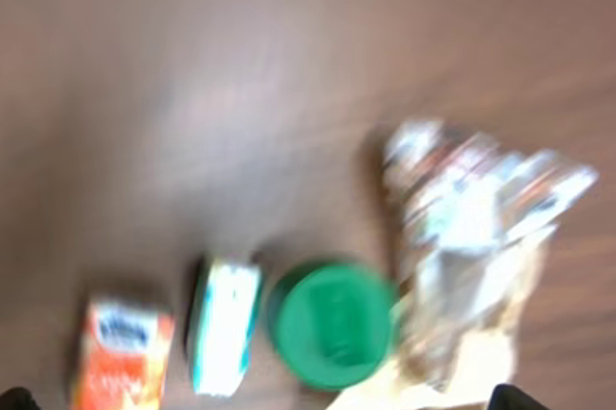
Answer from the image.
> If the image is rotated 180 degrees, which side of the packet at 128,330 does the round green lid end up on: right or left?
left
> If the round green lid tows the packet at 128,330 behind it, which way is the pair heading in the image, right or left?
right
